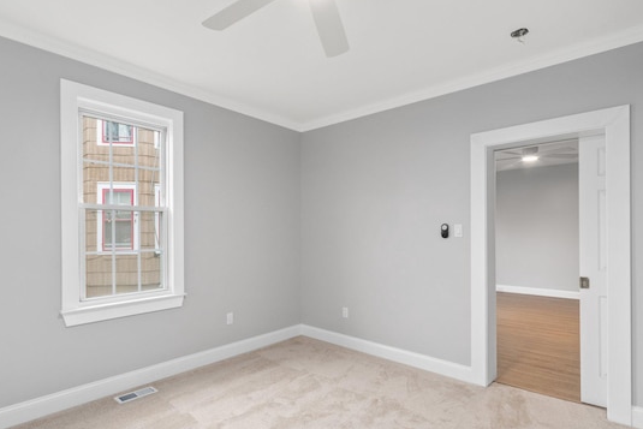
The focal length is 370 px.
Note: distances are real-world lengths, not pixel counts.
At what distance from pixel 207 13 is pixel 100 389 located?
2.85 m

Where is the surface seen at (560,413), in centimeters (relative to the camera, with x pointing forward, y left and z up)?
(272, -172, -144)

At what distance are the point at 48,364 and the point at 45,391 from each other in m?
0.18

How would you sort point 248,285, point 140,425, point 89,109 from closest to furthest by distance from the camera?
point 140,425, point 89,109, point 248,285

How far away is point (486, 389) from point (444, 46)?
9.04 feet

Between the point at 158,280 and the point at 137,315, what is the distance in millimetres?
408

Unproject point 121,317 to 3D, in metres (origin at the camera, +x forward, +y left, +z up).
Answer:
(2.98, 1.64, -0.85)

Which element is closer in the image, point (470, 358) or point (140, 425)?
point (140, 425)

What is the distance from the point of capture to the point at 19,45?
2.52m

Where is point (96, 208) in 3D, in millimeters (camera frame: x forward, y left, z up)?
(2934, 1802, 47)

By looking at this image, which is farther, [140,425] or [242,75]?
[242,75]

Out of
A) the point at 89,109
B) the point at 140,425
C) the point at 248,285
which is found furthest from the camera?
the point at 248,285

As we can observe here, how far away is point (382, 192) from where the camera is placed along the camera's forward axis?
3973mm

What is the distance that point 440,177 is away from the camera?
11.6 feet

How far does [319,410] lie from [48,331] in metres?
2.04

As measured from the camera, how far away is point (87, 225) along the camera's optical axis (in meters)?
3.04

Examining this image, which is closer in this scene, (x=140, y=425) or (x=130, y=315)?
(x=140, y=425)

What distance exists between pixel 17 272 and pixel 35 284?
0.45 feet

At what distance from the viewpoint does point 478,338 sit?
324 cm

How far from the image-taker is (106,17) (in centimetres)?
237

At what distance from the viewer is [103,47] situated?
2.75 meters

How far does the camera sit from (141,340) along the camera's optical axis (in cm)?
311

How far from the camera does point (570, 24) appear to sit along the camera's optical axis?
2.56 metres
